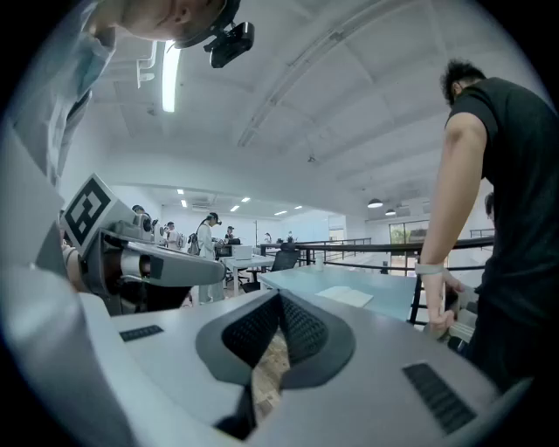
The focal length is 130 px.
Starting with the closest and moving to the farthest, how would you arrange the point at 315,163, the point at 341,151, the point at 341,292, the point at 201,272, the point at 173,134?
1. the point at 201,272
2. the point at 341,292
3. the point at 173,134
4. the point at 341,151
5. the point at 315,163

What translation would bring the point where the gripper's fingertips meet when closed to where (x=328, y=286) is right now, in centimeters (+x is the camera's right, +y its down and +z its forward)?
(34.0, 39.7, 75.8)

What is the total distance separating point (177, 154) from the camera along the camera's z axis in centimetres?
218.4

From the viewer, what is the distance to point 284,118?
2418 mm

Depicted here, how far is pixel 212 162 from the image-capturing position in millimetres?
2596

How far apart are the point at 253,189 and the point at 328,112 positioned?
2445mm

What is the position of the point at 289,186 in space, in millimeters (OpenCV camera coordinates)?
(212, -1116, 3789)

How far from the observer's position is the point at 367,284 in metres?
0.82

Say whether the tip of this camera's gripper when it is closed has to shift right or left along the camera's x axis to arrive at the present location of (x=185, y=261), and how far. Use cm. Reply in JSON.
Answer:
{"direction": "left", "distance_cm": 7.9}

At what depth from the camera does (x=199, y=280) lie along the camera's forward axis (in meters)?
0.11

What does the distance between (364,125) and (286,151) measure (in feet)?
7.23

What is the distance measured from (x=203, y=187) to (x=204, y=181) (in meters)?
0.14

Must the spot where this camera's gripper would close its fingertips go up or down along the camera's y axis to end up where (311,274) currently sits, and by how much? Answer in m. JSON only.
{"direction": "down", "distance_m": 0.441}

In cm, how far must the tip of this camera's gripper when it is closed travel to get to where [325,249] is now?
168.6

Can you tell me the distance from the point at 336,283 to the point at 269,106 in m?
2.82

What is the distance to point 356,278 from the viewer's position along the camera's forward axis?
0.99 metres

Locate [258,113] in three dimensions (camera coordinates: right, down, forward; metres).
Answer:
(-0.458, -2.083, 2.035)

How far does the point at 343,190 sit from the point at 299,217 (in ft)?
7.73

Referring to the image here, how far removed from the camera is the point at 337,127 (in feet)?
8.94

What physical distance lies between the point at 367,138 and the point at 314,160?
182.5 cm

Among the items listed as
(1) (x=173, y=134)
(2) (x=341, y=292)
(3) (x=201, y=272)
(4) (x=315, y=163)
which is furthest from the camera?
(4) (x=315, y=163)

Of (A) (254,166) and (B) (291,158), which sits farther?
(B) (291,158)

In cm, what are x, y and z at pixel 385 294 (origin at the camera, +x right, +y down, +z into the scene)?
(60.6, 41.5, 60.1)

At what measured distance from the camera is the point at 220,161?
2698mm

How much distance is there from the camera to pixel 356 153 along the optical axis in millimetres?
3575

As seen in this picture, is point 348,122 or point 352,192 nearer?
point 348,122

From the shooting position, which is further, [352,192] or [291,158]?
[352,192]
